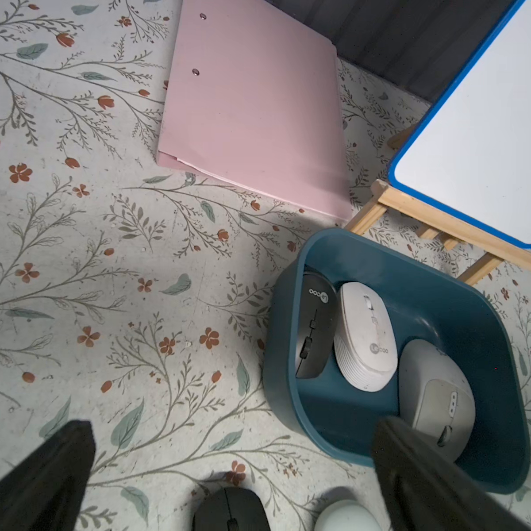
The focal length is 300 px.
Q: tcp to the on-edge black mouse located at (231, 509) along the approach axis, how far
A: 4.6 cm or so.
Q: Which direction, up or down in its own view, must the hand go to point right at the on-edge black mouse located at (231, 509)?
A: Down, in the camera frame.
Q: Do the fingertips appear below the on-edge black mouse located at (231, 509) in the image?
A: No.
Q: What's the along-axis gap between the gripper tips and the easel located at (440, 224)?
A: 20.5 cm in the pointing direction.
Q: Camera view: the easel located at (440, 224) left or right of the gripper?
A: Right, judging by the image.
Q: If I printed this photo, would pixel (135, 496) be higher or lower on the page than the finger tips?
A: Pixel (135, 496) is lower in the photo.
